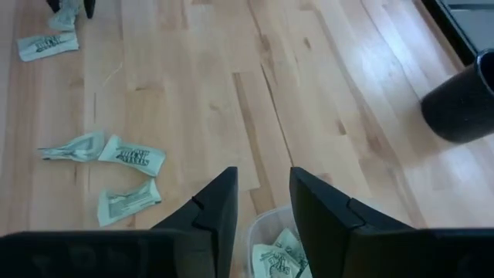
Toward the round black cup: must the pale green packet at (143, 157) shift left or right in the frame?
Right
With the pale green packet as the fixed target, is the round black cup moved down or up in the image?
Down
